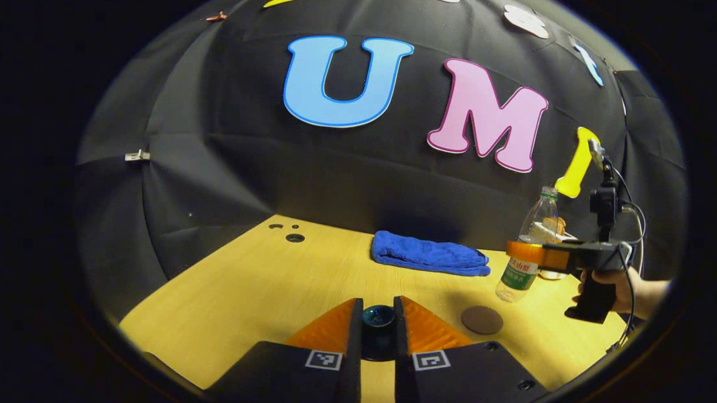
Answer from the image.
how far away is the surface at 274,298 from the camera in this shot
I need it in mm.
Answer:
The depth is 311 millimeters.
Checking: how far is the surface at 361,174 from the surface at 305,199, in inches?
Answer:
About 7.9 inches apart.
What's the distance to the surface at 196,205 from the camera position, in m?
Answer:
0.554 meters from the camera.
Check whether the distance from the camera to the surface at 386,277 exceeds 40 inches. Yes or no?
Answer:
No.
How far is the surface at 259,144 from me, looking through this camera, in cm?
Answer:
I'd estimate 53.9 centimeters.
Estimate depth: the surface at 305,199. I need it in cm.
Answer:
61.8 centimeters from the camera.
